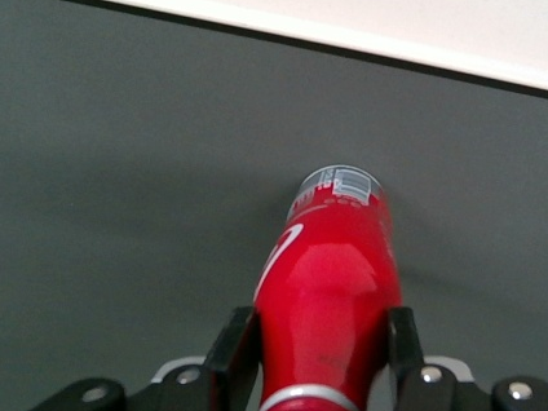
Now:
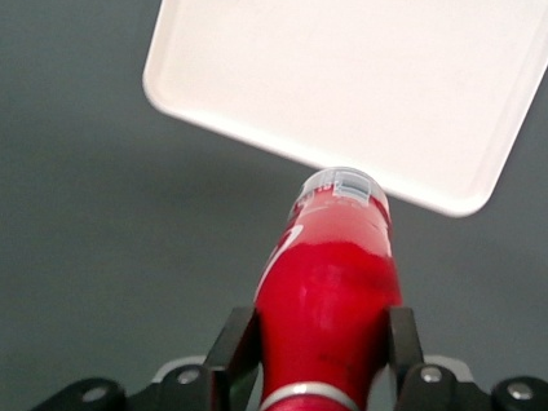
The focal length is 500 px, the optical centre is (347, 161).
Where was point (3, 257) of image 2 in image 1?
out of view
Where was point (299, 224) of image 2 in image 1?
moved
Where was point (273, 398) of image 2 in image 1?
moved
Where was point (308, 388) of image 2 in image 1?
moved
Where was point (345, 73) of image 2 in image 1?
out of view
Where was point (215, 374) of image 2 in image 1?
on the gripper
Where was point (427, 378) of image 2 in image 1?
on the gripper
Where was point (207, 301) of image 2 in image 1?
[166, 348]
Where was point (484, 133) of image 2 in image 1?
out of view
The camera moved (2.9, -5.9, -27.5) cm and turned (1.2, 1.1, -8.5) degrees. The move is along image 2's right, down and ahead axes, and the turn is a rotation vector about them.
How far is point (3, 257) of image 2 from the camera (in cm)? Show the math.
Same point in image 1: out of view, so can't triangulate
Estimated depth ≈ 56.9 cm
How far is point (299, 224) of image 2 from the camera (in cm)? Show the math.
Same point in image 1: it moved, so can't triangulate
Estimated depth ≈ 20.0 cm
